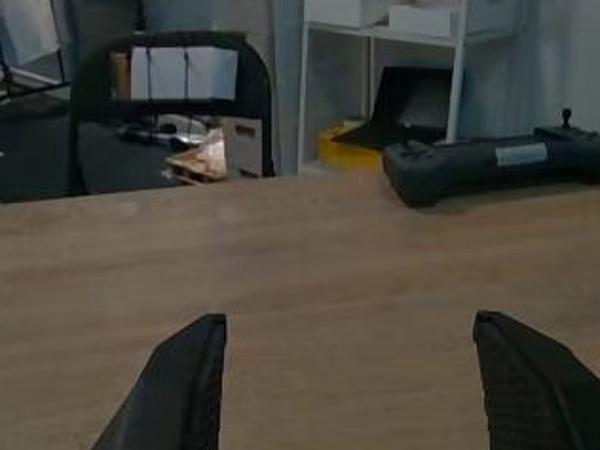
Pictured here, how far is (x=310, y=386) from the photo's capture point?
0.41 meters

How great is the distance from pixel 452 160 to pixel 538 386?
0.57 metres

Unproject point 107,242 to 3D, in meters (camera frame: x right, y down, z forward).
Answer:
(-0.151, 0.014, 0.600)

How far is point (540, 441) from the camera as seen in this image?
0.08 metres

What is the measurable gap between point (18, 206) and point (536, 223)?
0.44 meters

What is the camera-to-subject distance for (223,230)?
611mm

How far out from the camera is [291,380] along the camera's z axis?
415 mm

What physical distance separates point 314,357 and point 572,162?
13.60 inches

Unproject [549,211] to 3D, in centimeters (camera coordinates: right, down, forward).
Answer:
(19.9, -1.0, 62.0)

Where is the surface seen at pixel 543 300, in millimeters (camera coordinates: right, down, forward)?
(152, 47, 482)

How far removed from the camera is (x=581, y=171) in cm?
67.5

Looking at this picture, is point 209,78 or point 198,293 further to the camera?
point 209,78

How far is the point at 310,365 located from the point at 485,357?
327 millimetres

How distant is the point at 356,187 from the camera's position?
0.69 m

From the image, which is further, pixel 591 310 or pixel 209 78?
pixel 209 78

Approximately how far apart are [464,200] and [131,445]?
23.54 inches

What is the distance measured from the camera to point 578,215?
614mm

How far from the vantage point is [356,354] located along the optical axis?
436 millimetres

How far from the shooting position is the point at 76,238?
23.86 inches
